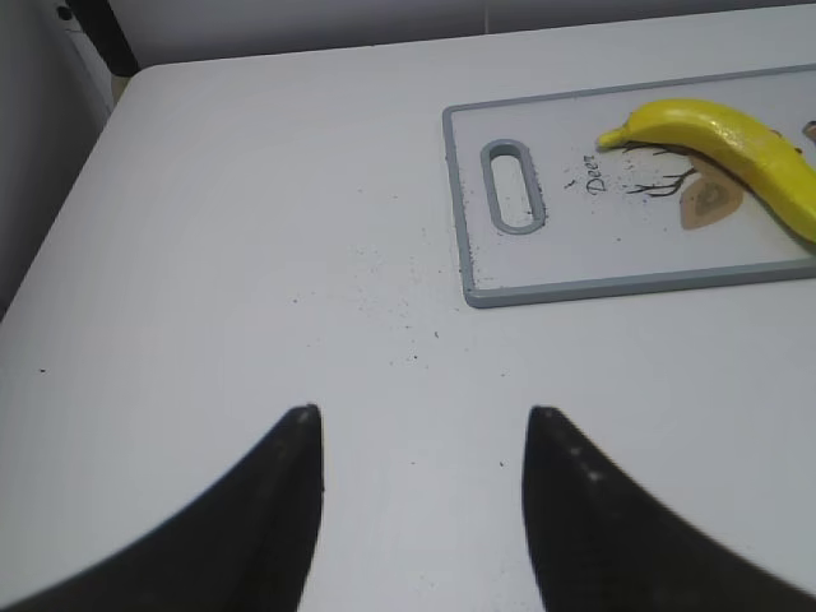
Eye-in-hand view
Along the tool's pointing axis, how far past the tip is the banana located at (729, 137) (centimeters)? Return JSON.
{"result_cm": 37.0}
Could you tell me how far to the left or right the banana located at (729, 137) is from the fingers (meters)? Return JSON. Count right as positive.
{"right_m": 0.228}
